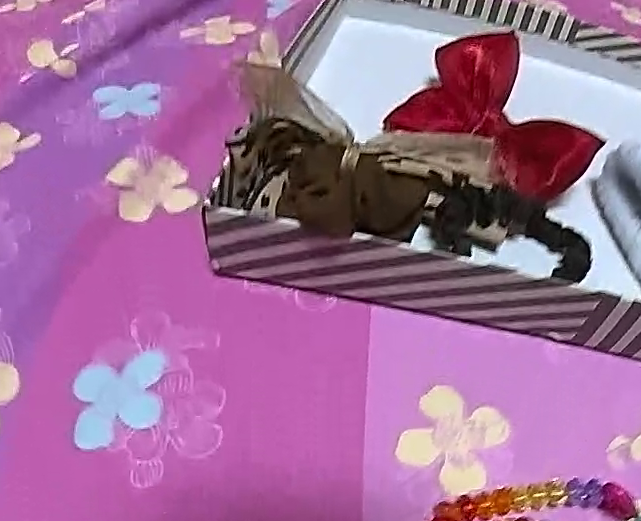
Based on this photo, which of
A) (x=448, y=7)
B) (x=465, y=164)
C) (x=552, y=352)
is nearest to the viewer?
(x=552, y=352)

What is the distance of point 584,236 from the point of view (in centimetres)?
27.1

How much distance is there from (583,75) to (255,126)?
24.1 cm

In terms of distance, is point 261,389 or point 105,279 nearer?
point 261,389

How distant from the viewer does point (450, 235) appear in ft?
0.787

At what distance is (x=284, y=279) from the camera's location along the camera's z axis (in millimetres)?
240

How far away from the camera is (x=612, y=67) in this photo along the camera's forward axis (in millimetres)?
359

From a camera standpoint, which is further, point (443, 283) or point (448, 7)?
point (448, 7)

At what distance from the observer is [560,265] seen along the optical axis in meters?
0.244

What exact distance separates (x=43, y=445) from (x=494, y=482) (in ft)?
0.533

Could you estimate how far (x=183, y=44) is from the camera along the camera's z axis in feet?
1.196

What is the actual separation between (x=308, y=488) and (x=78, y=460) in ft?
0.272

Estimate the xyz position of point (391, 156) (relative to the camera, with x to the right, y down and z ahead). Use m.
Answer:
(0.028, -0.044, 0.255)

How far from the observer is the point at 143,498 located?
0.618 ft

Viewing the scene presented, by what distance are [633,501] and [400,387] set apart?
3.66 inches

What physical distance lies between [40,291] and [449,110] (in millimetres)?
210

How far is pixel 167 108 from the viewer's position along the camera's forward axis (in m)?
0.316

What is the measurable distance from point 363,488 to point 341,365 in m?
0.048

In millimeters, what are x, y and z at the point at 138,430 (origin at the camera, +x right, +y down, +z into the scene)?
(-66, 55, 204)

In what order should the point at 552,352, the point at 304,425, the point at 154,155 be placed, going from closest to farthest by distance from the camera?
1. the point at 304,425
2. the point at 552,352
3. the point at 154,155

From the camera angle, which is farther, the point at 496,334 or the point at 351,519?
the point at 496,334

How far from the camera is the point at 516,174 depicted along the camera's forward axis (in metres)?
0.272

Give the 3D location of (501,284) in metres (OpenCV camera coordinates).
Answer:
(0.064, 0.008, 0.211)
